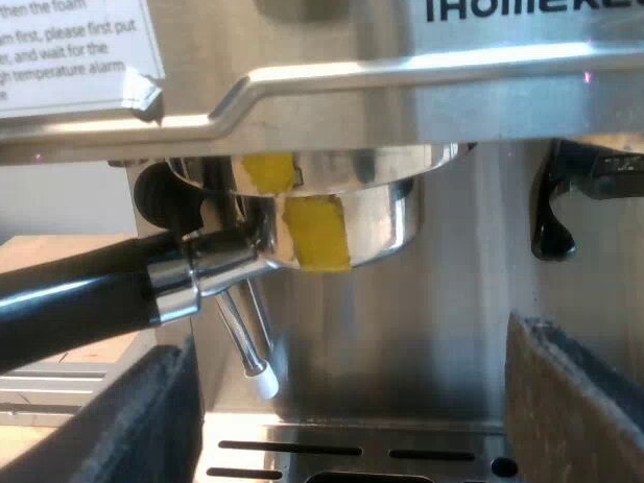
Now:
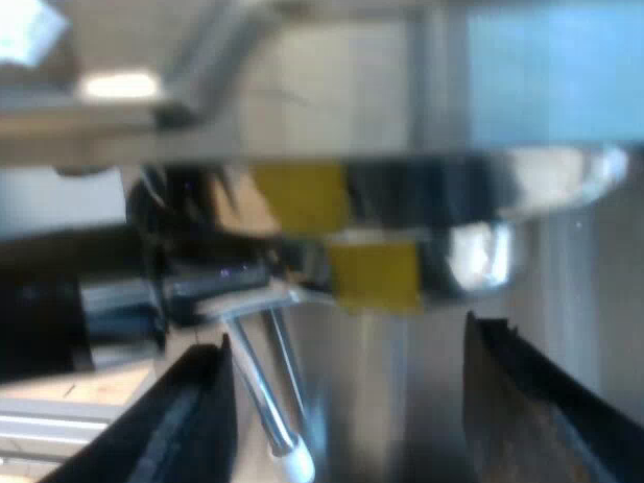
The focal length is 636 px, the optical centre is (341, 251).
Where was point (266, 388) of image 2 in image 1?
[242, 326]
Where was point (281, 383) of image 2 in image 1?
[253, 323]
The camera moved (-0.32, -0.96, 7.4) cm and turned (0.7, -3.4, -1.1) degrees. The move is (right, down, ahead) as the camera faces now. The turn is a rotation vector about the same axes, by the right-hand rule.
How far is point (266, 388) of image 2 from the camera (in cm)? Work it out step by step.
Match in image 1: (242, 326)
Lens distortion: small
With the camera's turn undone = (242, 326) rotated by (-0.7, 3.4, 1.1) degrees = (279, 332)
Parallax in y = 332 - 388 = -56 px
Pixels from centre = 332 - 251 = 81 px
Depth = (focal length × move down - pixels from centre × move ahead) / parallax = (636 × (-0.96) - 81 × 7.4) / (-56) = (-610.56 - 599.4) / (-56) = -1209.96 / (-56) = 21.6 cm
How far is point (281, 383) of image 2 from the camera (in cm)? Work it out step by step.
Match in image 1: (253, 323)
Lens distortion: small
With the camera's turn undone = (253, 323) rotated by (-0.7, 3.4, 1.1) degrees = (290, 329)
Parallax in y = 329 - 383 = -54 px
Pixels from centre = 329 - 251 = 78 px
Depth = (focal length × move down - pixels from centre × move ahead) / parallax = (636 × (-0.96) - 78 × 7.4) / (-54) = (-610.56 - 577.2) / (-54) = -1187.76 / (-54) = 22.0 cm
